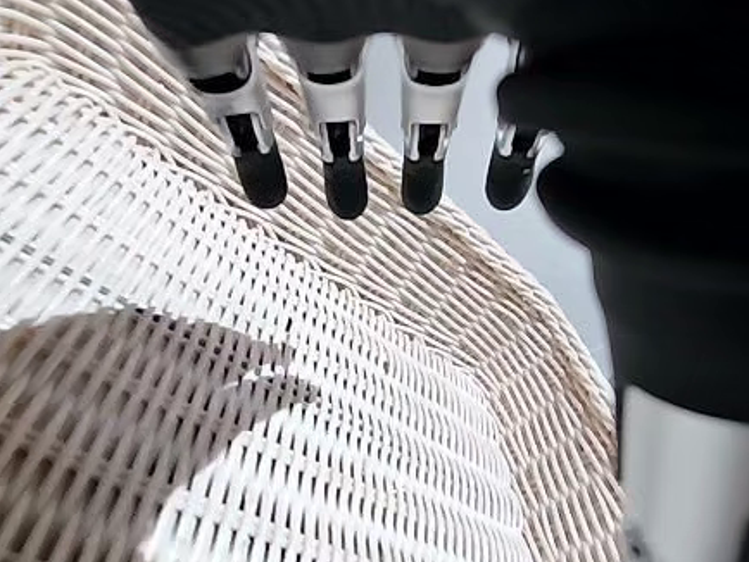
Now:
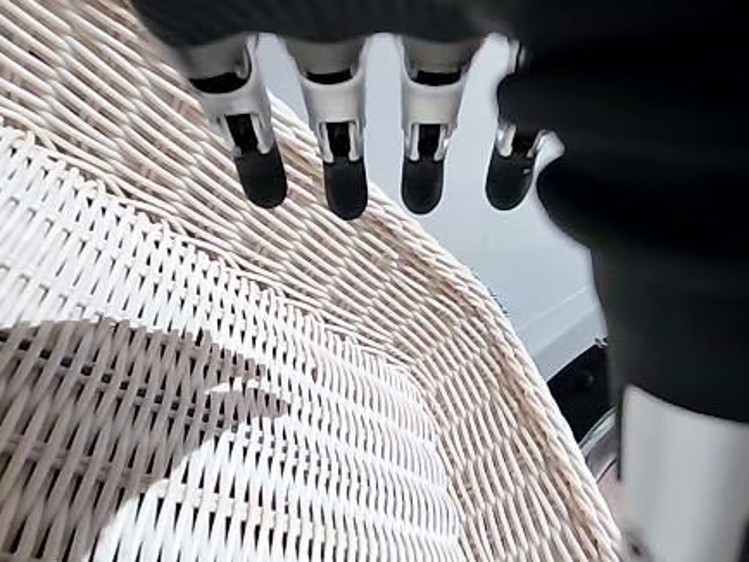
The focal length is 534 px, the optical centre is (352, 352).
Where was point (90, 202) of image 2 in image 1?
[201, 208]
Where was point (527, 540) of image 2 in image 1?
[591, 535]
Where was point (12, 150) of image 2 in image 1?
[143, 164]
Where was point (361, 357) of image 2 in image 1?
[428, 357]
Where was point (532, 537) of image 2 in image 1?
[596, 532]
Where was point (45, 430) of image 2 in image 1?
[171, 386]
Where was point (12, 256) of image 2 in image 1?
[144, 247]
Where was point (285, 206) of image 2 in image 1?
[364, 214]
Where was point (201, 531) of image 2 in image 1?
[291, 486]
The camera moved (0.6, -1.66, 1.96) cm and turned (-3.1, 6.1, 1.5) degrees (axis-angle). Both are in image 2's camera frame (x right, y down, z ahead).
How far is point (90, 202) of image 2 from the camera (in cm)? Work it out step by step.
In image 1: (201, 208)
Lens distortion: small
With the camera's turn undone = (201, 208) rotated by (3.1, -6.1, -1.5) degrees = (130, 175)
Shift in x = 130 − 90 = 40 px
Pixels from centre = 130 − 352 = -222 px
Depth = (focal length × move right − pixels from centre × move ahead) ÷ shift = (534 × 0.6 − (-222) × 1.96) ÷ 40 = (320.4 − (-435.12)) ÷ 40 = 755.52 ÷ 40 = 18.9 cm
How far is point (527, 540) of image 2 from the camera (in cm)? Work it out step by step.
In image 1: (591, 535)
Lens distortion: small
With the camera's turn undone = (591, 535) rotated by (3.1, -6.1, -1.5) degrees = (526, 491)
Shift in y = 491 − 540 = -49 px
Pixels from centre = 491 − 352 = 139 px
Depth = (focal length × move down − pixels from centre × move ahead) ÷ shift = (534 × (-1.66) − 139 × 1.96) ÷ (-49) = (-886.44 − 272.44) ÷ (-49) = -1158.88 ÷ (-49) = 23.7 cm
